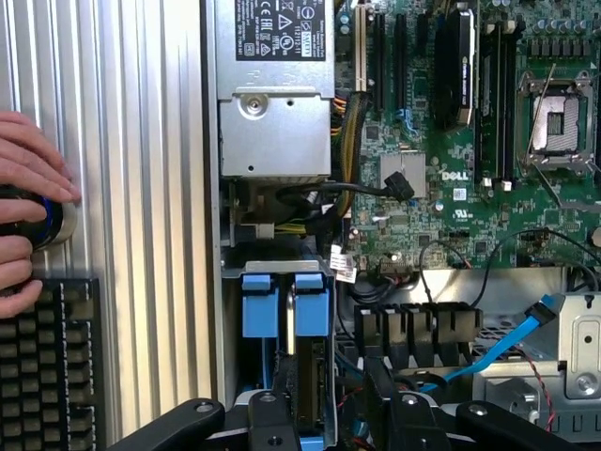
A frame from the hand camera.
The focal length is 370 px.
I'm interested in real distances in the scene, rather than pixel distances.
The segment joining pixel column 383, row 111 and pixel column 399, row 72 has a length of 3.9 centimetres.
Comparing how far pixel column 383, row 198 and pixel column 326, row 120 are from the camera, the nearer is pixel column 326, row 120.
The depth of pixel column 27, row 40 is 36.2 centimetres.
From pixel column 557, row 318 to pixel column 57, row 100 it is 49.9 centimetres.
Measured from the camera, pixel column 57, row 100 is 36.6 centimetres away.
